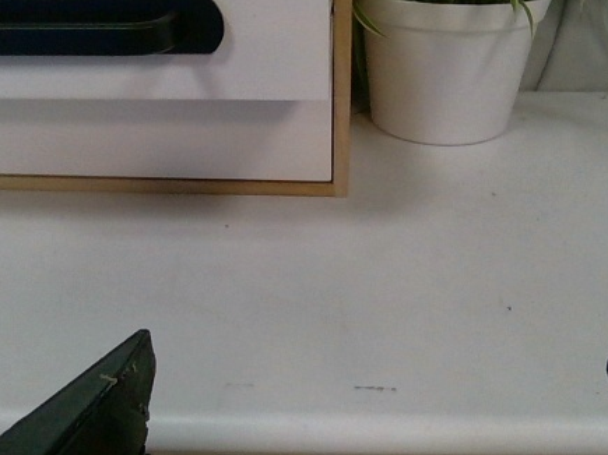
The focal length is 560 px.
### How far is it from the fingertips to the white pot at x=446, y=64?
41.9 cm from the fingertips.

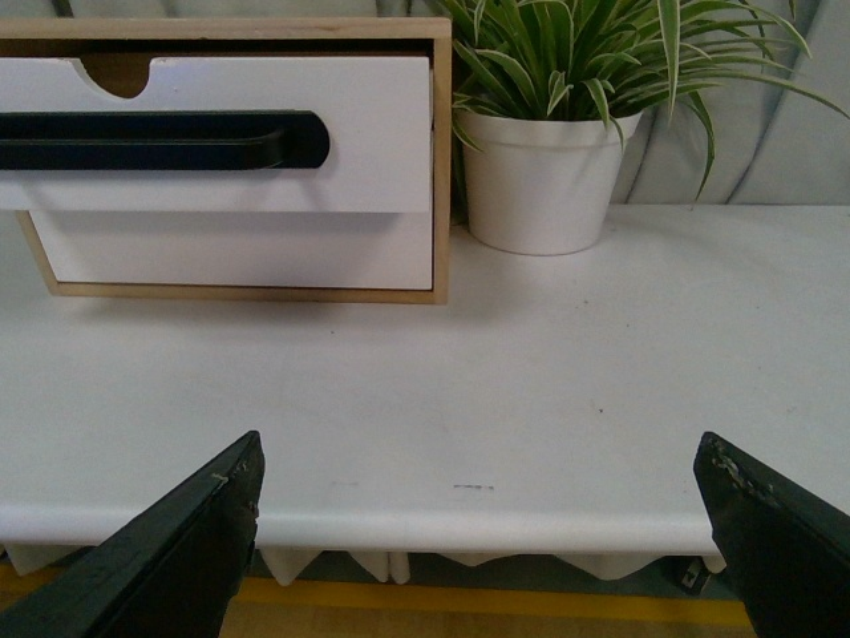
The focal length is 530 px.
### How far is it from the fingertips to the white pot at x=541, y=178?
41.9 cm from the fingertips.

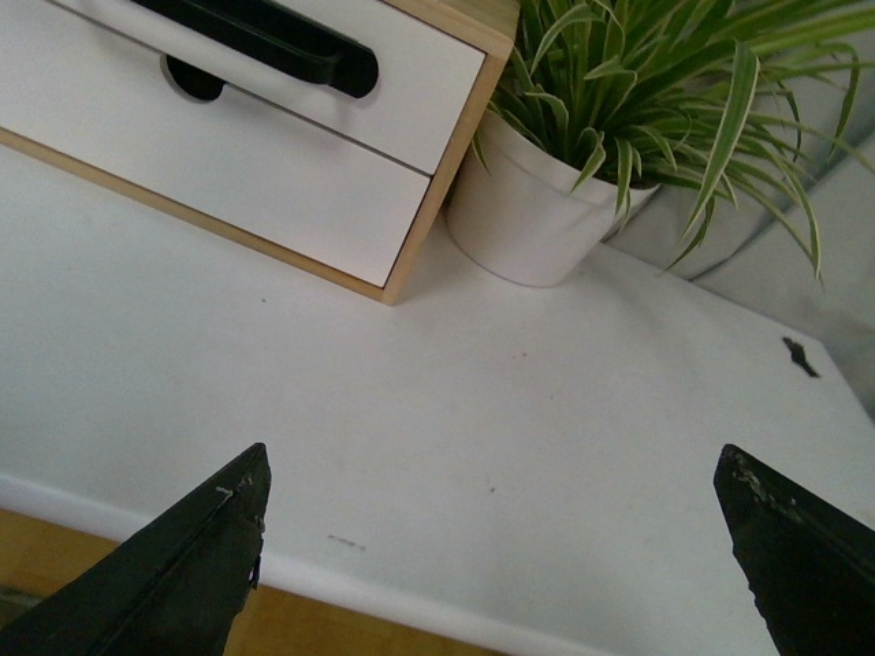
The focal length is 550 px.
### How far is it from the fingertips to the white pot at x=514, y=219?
39.5 cm from the fingertips.

